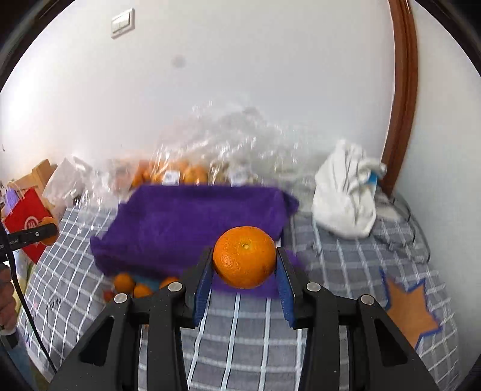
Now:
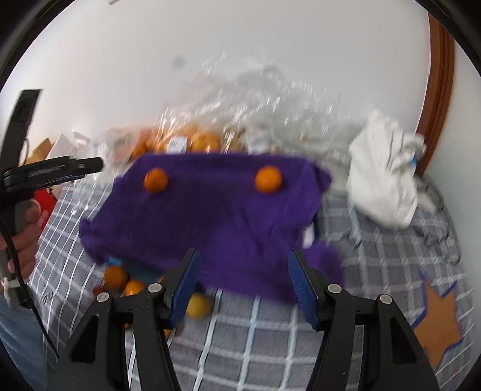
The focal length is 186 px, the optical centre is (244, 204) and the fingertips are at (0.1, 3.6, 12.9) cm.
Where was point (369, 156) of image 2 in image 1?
[328, 181]
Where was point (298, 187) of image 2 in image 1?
[270, 211]
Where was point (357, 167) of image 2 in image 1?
[319, 191]
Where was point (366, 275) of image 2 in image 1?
[325, 276]
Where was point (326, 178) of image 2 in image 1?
[294, 203]
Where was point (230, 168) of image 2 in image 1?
[216, 197]
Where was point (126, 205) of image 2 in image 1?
[131, 226]
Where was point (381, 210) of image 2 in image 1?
[339, 225]
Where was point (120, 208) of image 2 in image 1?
[128, 227]
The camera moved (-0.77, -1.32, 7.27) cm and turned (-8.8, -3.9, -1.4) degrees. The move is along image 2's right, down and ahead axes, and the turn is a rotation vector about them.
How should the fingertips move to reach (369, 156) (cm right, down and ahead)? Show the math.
Match in image 1: (328, 181)
Lens distortion: too large to triangulate
Estimated depth ≈ 23.0 cm
Right of the camera ≈ 19.2 cm
Down from the camera ≈ -7.4 cm
Offset = (right, down, depth) - fingertips = (19.2, -7.4, 23.0) - (0.1, 3.6, 12.9) = (19.1, -11.0, 10.1) cm
Between the fingers? no
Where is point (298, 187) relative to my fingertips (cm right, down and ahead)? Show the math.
Match in image 1: (270, 211)
Lens distortion: too large to triangulate
Estimated depth ≈ 26.3 cm
Right of the camera ≈ 8.0 cm
Down from the camera ≈ -2.5 cm
Offset = (right, down, depth) - fingertips = (8.0, -2.5, 26.3) - (0.1, 3.6, 12.9) = (7.9, -6.1, 13.4) cm
Between the fingers? no
